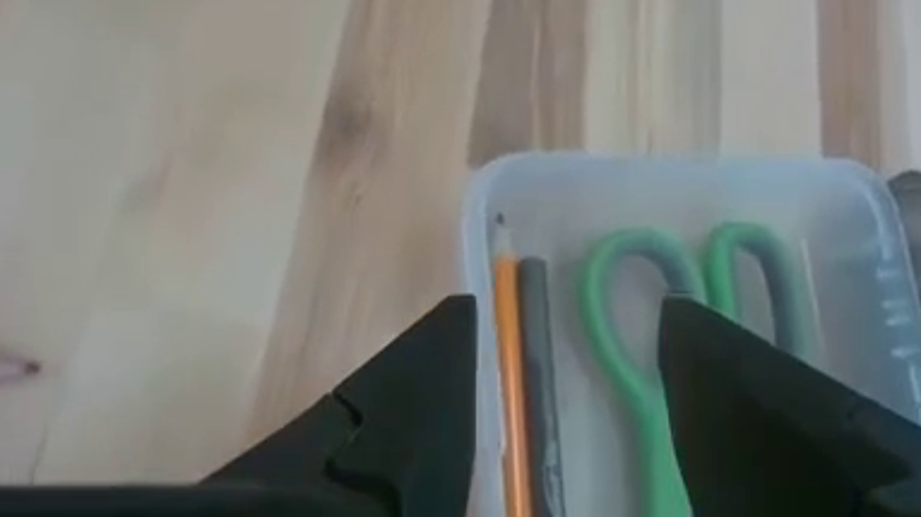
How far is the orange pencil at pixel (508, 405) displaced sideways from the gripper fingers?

Left: 0.008 metres.

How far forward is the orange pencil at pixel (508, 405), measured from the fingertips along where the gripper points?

0.080 metres.

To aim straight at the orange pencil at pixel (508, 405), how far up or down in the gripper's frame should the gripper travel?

Down: 0.070 metres.

